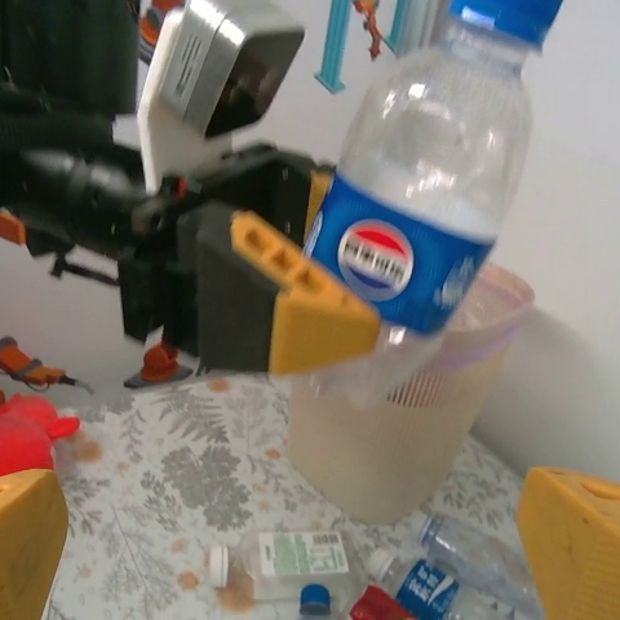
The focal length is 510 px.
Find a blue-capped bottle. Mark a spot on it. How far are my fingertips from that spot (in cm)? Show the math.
Where the fingertips would meet: pixel (292, 494), depth: about 9.4 cm
Blue-capped bottle: pixel (412, 213), depth: about 16.1 cm
Forward = object depth - fingertip depth = 16.1 - 9.4 = 6.7 cm
Right of the fingertips: about 3.8 cm
Down from the fingertips: about -6.4 cm
Distance = sqrt(forward^2 + right^2 + down^2) = sqrt(6.7^2 + 3.8^2 + (-6.4)^2) = 10.0 cm
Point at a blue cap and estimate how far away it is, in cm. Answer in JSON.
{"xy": [536, 22], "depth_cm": 14.3}
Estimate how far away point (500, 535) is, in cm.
65.3
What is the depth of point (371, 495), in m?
0.617
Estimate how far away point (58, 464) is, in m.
0.661
